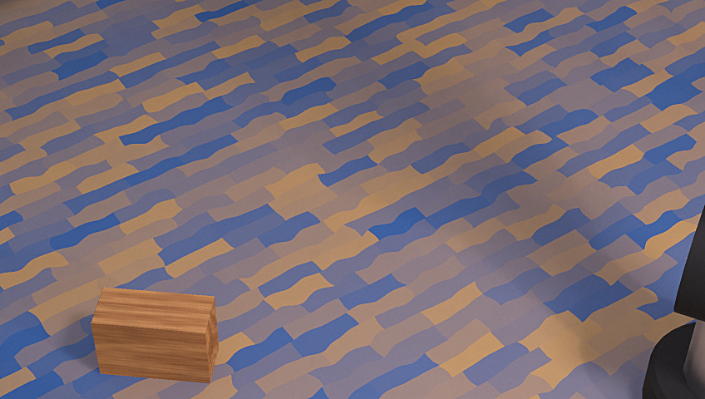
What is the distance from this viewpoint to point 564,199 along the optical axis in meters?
1.080

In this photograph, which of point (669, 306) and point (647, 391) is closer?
point (647, 391)

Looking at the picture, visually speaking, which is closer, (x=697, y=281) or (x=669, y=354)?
(x=697, y=281)

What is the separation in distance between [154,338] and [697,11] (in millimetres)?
694

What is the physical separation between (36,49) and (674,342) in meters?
0.673

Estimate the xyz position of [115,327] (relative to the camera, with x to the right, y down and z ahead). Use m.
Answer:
(-0.167, 0.090, 0.896)

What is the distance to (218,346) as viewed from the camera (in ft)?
3.111

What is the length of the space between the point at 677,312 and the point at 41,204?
0.534m

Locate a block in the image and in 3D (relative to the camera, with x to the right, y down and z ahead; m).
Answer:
[155,334], at (-0.138, 0.095, 0.896)

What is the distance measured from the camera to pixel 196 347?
0.901 m

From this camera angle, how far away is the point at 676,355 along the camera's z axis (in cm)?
90.5

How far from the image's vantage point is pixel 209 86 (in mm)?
1193

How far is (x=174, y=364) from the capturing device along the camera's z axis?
0.916 metres

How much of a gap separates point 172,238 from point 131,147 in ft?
0.410

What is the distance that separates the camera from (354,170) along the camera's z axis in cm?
110.5

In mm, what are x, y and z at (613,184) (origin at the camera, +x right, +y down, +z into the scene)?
(224, -13, 1095)

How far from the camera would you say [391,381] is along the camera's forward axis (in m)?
0.930
